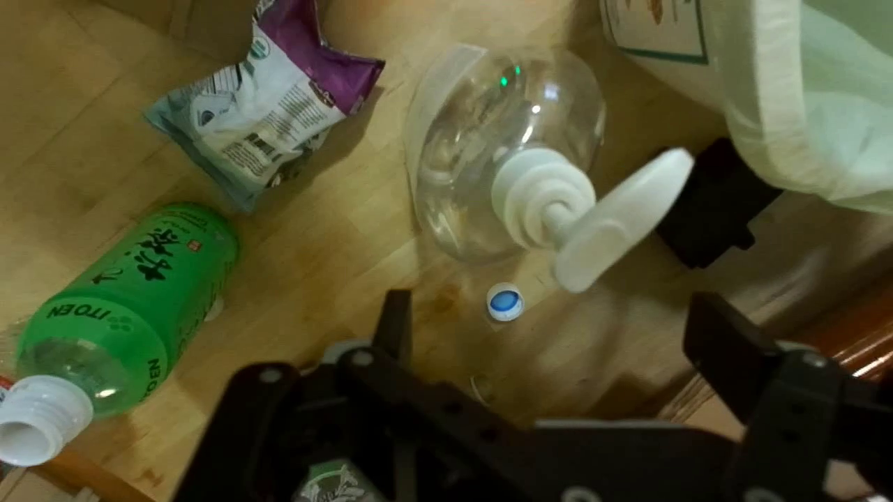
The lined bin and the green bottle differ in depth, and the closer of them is the lined bin.
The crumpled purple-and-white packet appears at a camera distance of 29.2 cm.
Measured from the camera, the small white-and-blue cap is 43.7 cm away.
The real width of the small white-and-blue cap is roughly 3.2 cm.
